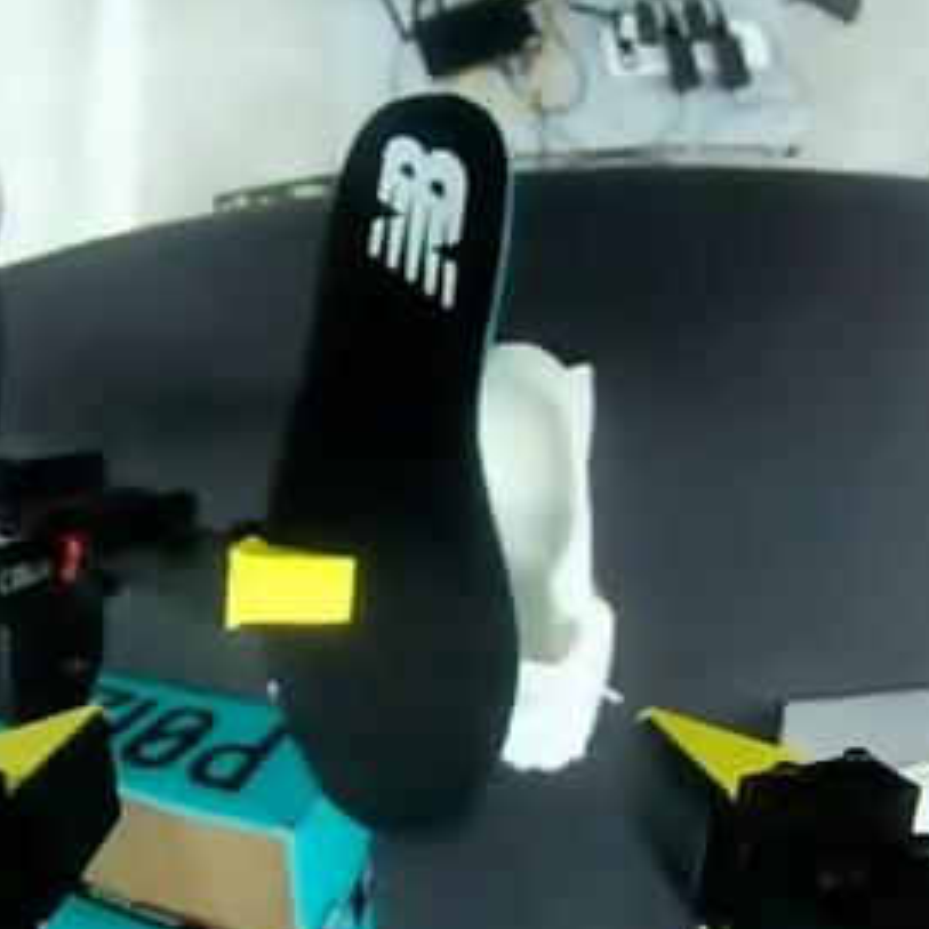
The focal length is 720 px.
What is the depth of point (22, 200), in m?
1.500
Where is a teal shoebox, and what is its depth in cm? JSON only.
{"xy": [221, 920], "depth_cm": 61.2}
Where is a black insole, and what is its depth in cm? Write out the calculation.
Position in the image: (395, 704)
Edges: (279, 464), (478, 464)
Size in pixels = 478 - 279 = 199 px
True size ≈ 6.5 cm
Distance from the camera = focal length · true size / size in pixels = 720 · 6.5 / 199 = 23.5 cm
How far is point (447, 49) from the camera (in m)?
1.065
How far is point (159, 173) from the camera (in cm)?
138.0
